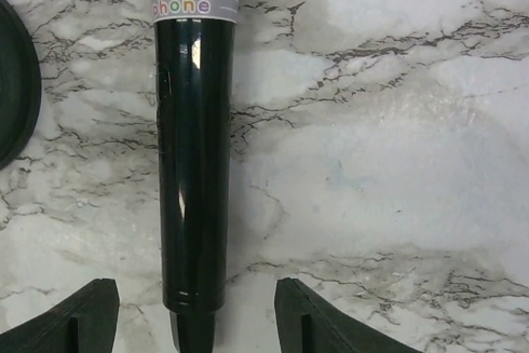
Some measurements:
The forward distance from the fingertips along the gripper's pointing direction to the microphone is 9.2 cm.
